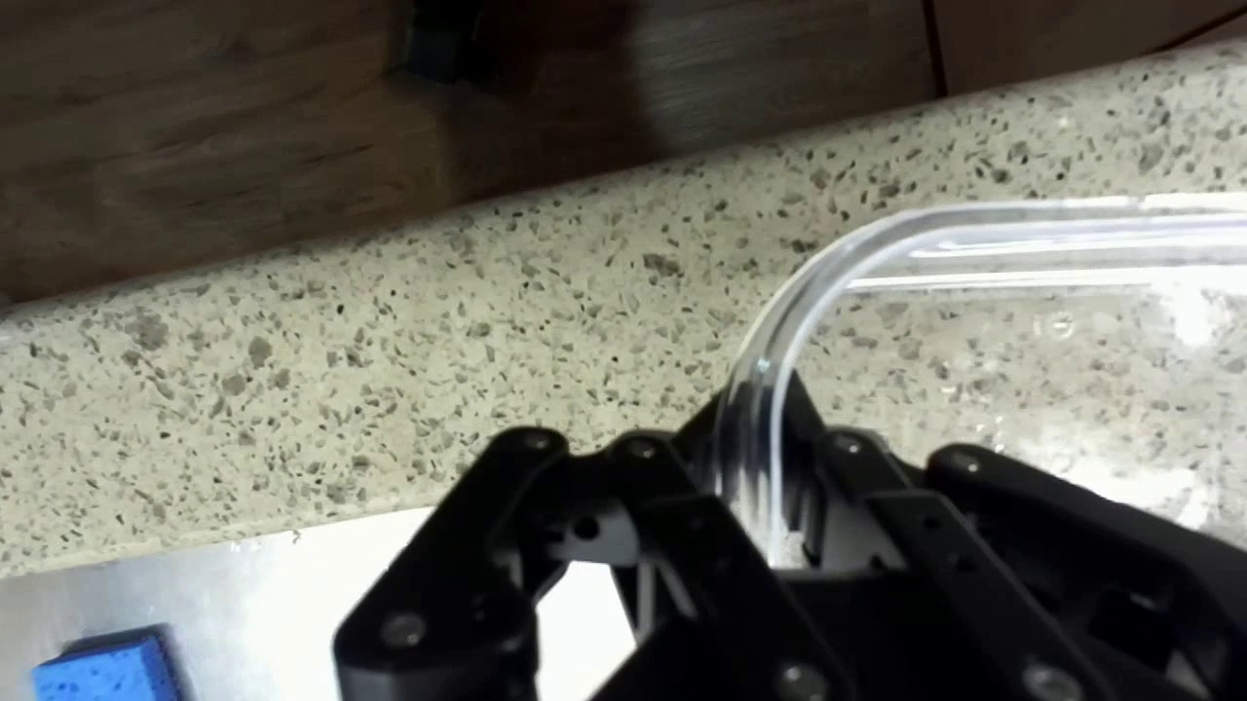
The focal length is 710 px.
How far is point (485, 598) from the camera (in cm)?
9.0
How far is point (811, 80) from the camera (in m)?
1.008
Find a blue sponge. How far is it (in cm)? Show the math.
Pixel: (108, 672)
Edges: (35, 667), (169, 667)
Apparent size = 169 - 35 = 134 px
Actual size ~ 7.6 cm
Depth = focal length * actual size / apparent size = 710 * 7.6 / 134 = 40.3 cm
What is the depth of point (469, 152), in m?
1.072
